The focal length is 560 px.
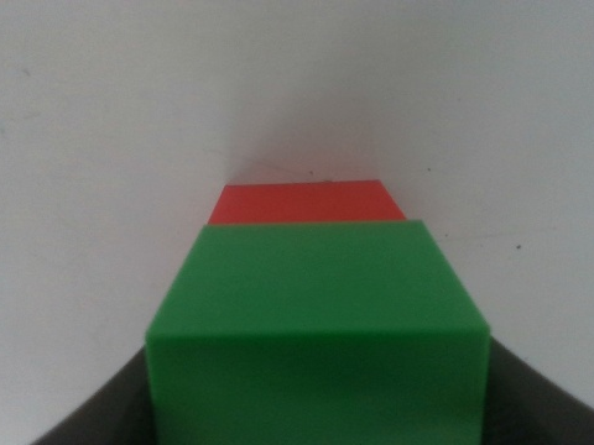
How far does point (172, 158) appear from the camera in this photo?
166 mm

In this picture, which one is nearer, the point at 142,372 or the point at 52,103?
the point at 142,372

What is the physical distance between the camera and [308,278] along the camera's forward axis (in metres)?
0.11

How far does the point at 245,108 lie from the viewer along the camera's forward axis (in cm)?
16.3

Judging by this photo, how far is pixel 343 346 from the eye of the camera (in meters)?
0.09

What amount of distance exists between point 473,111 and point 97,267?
0.404ft

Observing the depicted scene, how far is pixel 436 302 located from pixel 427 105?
0.08 meters

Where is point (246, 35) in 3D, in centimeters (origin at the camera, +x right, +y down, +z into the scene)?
(-1.4, -5.2, 15.7)

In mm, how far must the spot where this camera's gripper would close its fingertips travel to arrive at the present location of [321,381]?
28

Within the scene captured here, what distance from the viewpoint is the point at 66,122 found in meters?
0.16

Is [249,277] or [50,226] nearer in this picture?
[249,277]

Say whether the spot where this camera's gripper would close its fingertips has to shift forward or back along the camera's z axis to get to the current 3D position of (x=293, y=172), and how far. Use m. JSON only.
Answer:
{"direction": "forward", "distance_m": 0.049}

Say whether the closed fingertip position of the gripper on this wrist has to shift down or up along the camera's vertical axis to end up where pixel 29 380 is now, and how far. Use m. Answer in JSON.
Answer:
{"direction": "down", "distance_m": 0.022}

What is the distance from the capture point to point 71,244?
17.3cm

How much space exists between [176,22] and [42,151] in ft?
0.18

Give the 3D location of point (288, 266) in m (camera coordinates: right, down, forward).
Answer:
(-0.002, 0.009, 0.114)

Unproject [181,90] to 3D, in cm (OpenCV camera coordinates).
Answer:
(-3.3, -3.8, 16.1)

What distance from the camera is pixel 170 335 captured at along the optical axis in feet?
0.29

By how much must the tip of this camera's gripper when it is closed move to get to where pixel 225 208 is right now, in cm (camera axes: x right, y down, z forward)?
(-2.6, -3.3, 3.6)

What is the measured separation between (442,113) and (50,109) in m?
0.11

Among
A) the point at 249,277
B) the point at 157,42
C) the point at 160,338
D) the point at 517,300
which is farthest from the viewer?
the point at 517,300

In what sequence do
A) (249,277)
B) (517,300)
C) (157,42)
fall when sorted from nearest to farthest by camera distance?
1. (249,277)
2. (157,42)
3. (517,300)

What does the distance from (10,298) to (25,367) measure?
0.02 meters

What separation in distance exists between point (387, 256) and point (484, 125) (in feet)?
0.22

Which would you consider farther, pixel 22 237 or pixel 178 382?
pixel 22 237

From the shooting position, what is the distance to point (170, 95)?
0.16 m

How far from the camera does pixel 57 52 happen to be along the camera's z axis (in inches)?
6.23
